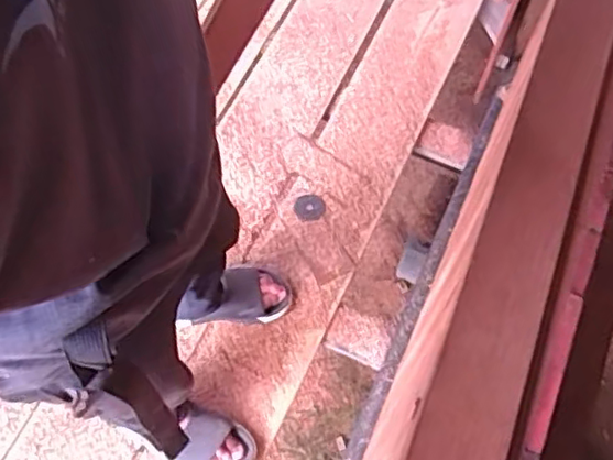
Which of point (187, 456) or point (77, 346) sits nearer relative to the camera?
point (77, 346)

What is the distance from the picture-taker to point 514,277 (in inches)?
21.36

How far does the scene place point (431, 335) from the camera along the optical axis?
1.18 metres

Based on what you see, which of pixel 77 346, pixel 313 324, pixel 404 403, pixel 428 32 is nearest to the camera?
pixel 77 346

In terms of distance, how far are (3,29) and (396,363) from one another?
1037mm

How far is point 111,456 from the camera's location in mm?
1198

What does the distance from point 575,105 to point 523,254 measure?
161mm

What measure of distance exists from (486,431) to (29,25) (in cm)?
40.2

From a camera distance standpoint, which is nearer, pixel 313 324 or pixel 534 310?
pixel 534 310

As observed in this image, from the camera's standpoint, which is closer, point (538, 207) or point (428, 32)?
point (538, 207)

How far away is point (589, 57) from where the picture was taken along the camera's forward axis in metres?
0.66

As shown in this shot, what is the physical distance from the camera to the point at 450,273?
1.20m

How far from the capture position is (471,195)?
1301 mm

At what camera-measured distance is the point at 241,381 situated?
4.109 feet

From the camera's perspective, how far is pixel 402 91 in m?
1.54

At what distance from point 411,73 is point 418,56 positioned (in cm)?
5.3

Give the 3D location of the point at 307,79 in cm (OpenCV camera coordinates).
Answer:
(0.3, -33.8, 156.5)

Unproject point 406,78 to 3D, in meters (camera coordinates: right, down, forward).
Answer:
(0.224, -0.338, 1.552)

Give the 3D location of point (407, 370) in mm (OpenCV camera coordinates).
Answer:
(167, 231, 1163)

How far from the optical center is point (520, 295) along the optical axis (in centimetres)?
53.6

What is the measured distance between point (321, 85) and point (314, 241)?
39.4 centimetres

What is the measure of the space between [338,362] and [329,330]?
0.80 meters

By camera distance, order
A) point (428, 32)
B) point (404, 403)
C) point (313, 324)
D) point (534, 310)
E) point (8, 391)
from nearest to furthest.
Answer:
point (8, 391)
point (534, 310)
point (404, 403)
point (313, 324)
point (428, 32)
